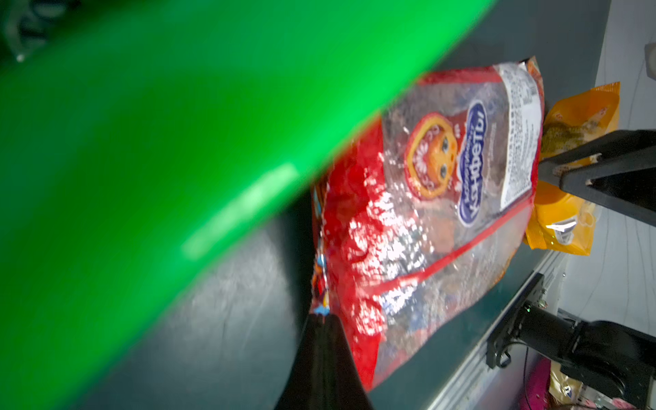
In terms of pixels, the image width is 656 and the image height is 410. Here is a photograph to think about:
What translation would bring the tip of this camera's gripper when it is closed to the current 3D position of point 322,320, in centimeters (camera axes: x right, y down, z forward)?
(-0.1, -0.7, -0.7)

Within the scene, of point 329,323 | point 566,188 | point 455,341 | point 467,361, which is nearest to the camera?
point 329,323

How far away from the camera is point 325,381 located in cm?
6.4

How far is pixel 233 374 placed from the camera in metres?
0.131

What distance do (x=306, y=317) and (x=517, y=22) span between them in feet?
0.994

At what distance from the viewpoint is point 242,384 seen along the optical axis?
0.447ft

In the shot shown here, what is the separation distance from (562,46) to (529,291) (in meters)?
0.360

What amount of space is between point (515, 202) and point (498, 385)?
487mm

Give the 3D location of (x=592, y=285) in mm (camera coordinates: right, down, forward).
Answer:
(648, 193, 555)

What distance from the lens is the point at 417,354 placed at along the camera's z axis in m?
0.248

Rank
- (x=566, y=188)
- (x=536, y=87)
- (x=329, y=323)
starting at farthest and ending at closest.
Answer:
1. (x=566, y=188)
2. (x=536, y=87)
3. (x=329, y=323)

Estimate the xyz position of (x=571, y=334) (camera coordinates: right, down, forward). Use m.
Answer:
(0.378, 0.192, 0.351)

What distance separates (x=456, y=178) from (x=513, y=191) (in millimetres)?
78

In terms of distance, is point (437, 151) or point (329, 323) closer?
point (329, 323)

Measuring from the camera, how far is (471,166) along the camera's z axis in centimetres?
13.5

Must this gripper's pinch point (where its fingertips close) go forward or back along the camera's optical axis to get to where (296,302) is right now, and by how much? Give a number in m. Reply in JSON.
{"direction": "forward", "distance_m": 0.049}

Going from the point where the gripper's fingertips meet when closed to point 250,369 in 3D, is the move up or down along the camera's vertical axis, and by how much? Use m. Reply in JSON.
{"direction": "down", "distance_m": 0.044}

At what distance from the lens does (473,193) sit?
0.141 m

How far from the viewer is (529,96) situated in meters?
0.160

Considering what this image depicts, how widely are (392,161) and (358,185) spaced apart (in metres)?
0.020

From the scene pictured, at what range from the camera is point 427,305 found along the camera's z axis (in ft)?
0.476

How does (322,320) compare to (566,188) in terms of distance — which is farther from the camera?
(566,188)

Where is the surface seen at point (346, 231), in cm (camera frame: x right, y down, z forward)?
(1.0, 1.3, 10.4)

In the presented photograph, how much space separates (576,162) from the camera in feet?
0.791

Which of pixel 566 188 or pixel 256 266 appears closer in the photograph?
pixel 256 266

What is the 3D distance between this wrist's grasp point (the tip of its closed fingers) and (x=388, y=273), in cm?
4.2

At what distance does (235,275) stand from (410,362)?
22.3cm
